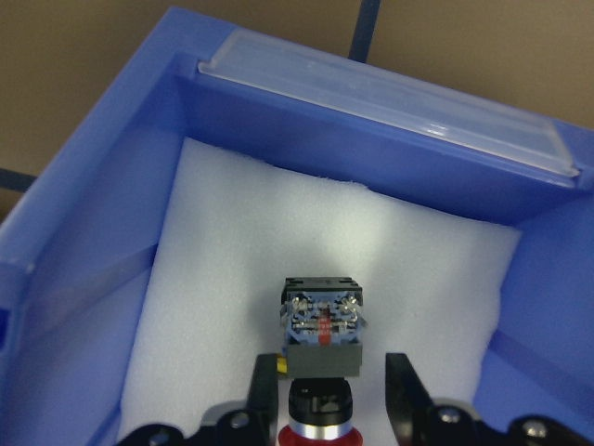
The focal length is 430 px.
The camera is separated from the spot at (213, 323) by 8 inches.
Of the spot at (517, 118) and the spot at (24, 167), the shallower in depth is the spot at (517, 118).
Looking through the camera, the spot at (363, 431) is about 9 inches away.
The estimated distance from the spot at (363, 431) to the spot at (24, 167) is 9 inches.
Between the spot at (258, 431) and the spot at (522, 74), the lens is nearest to the spot at (258, 431).
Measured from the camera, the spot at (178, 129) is 7 inches away.
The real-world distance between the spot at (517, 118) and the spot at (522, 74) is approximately 3 inches.
